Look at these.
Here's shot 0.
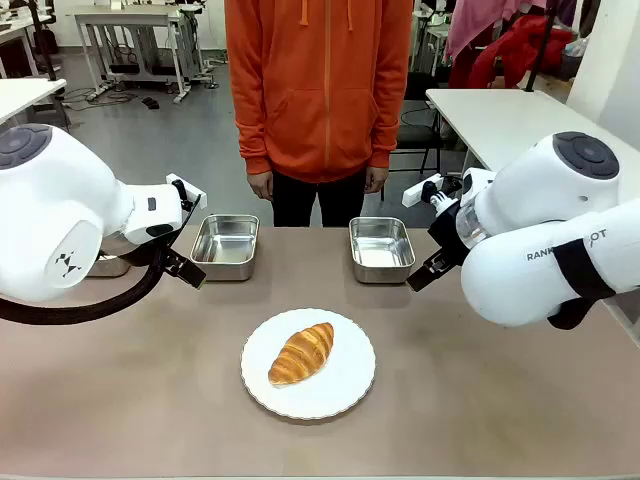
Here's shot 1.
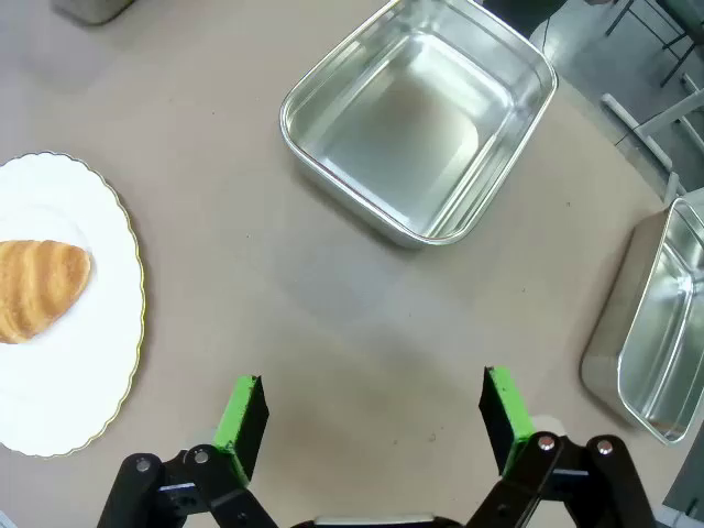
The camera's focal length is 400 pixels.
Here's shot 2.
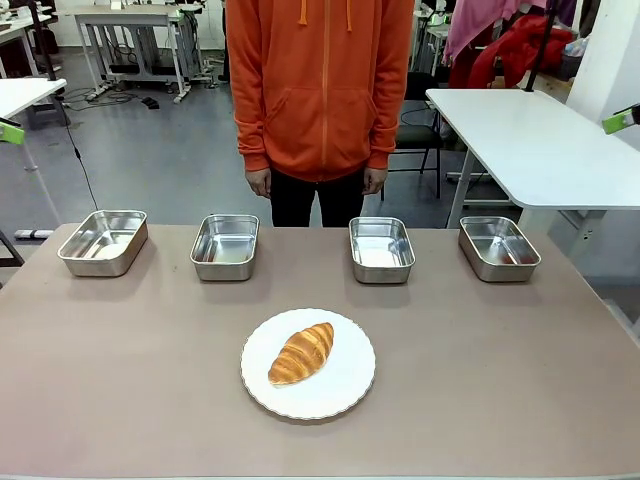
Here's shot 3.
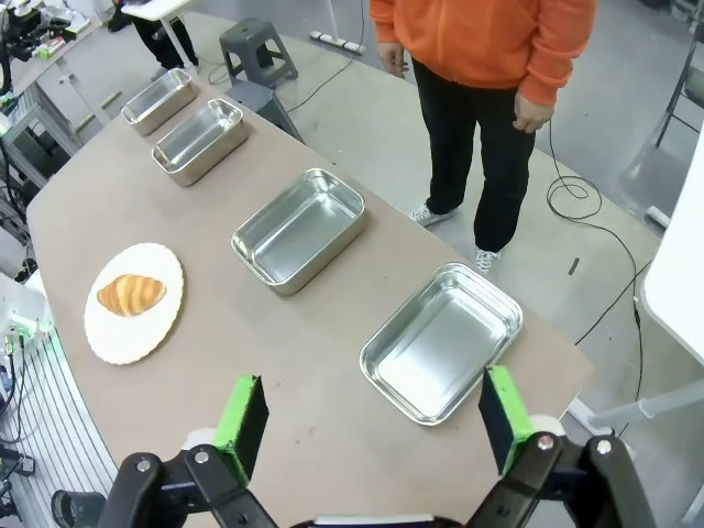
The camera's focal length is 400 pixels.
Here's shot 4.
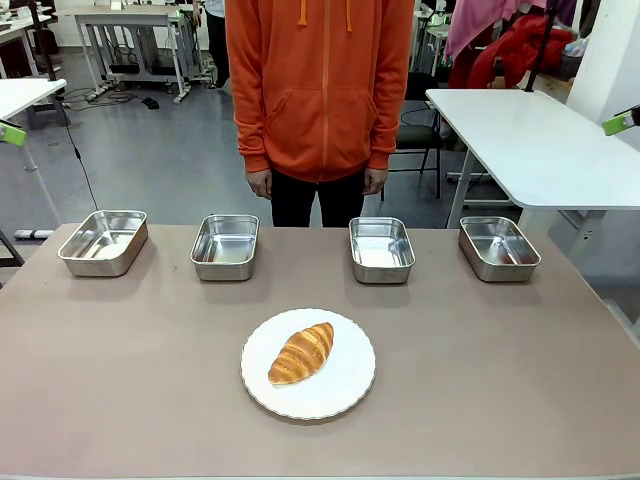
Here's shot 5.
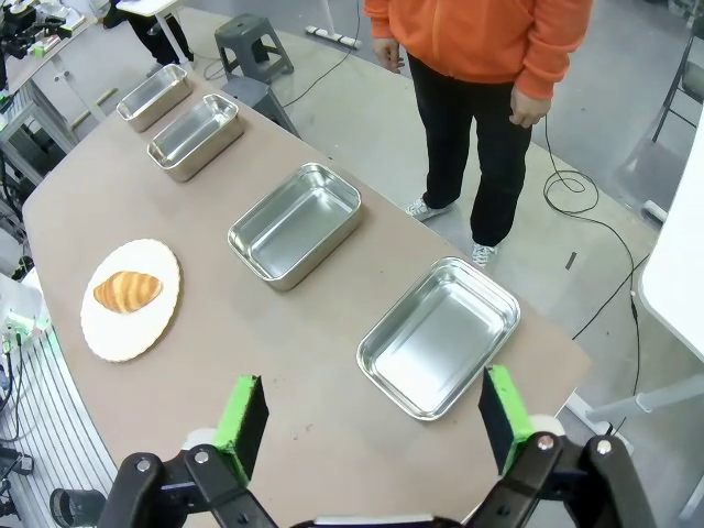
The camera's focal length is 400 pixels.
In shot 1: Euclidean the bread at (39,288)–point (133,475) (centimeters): 19
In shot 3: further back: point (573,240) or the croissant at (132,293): point (573,240)
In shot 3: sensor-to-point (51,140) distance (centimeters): 224
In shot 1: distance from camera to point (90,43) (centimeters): 25
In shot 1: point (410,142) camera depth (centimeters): 27
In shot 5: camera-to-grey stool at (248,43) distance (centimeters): 191
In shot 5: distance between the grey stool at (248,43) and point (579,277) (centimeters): 203
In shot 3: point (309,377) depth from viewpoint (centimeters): 51
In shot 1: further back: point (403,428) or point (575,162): point (575,162)
